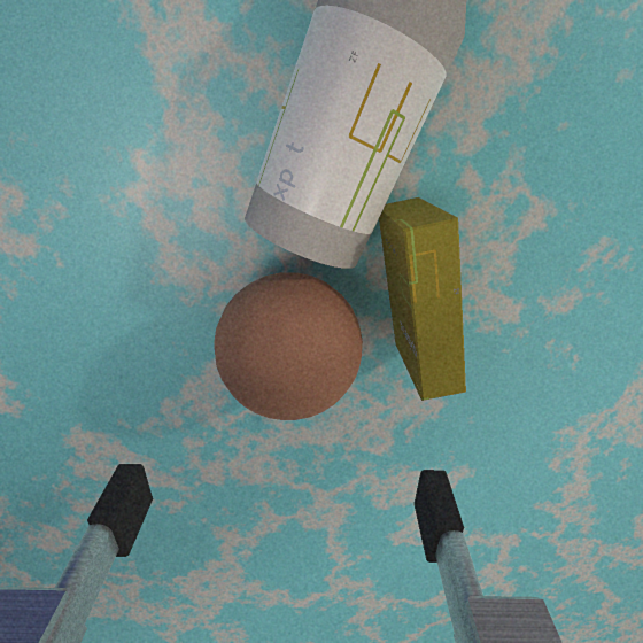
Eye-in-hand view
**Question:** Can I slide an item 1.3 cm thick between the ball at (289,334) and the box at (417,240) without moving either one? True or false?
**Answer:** true

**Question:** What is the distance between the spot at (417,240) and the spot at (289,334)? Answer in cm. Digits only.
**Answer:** 5.8

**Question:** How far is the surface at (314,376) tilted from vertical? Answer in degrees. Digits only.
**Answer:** 69

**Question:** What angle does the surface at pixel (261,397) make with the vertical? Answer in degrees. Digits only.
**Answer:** 67

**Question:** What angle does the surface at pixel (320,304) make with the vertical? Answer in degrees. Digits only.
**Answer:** 26

